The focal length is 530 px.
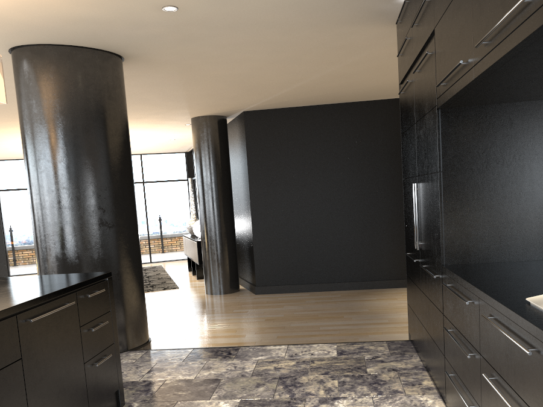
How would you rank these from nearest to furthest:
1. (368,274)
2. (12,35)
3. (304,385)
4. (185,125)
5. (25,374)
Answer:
(25,374) → (304,385) → (12,35) → (368,274) → (185,125)

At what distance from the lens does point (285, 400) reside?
314 cm

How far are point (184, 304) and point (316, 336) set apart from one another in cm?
281

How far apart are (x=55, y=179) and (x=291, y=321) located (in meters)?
3.09

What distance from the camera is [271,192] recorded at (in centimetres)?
796

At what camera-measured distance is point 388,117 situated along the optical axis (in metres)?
7.76

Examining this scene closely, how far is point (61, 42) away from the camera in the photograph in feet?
13.9

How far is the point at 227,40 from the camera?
448 cm

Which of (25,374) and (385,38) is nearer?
(25,374)

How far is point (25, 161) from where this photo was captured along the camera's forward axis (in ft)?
14.2

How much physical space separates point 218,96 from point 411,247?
3716mm

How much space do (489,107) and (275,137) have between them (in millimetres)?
5296

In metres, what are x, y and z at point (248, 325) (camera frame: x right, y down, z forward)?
(-0.26, 1.41, 6.06)

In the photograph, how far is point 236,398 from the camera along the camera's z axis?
3.21 metres

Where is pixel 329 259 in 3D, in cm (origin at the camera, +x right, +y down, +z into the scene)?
(86, 84, 789)

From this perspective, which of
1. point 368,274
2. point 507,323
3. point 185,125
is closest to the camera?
point 507,323

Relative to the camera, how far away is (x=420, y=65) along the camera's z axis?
323 centimetres

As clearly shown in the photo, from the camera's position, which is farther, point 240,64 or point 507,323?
point 240,64

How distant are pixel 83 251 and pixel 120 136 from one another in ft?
3.36

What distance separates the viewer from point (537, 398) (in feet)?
4.90

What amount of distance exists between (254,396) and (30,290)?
57.8 inches

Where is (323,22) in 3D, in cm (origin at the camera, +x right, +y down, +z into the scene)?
(39, -136, 417)

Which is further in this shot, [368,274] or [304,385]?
[368,274]
